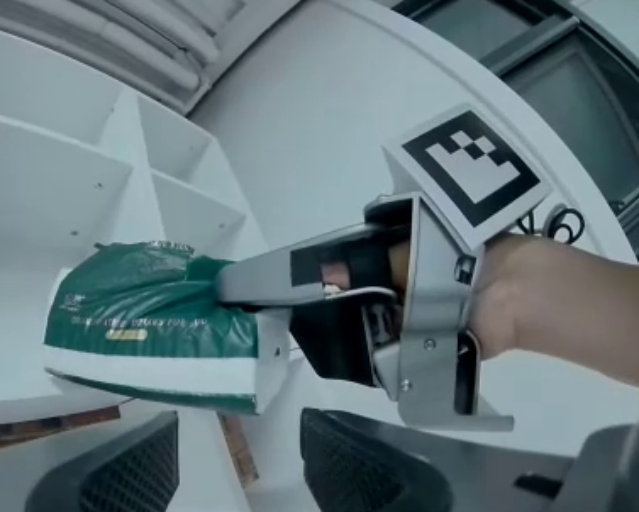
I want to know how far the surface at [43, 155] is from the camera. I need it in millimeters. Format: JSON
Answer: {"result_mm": 206}
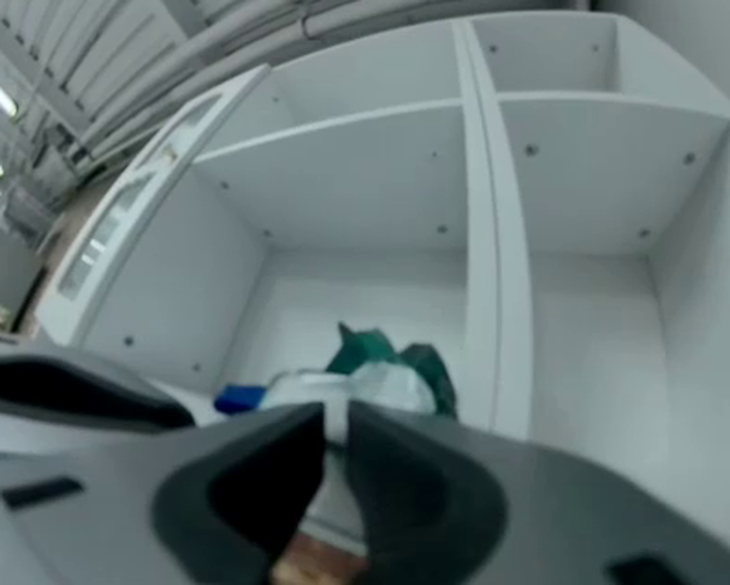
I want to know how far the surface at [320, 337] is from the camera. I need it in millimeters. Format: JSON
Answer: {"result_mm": 423}
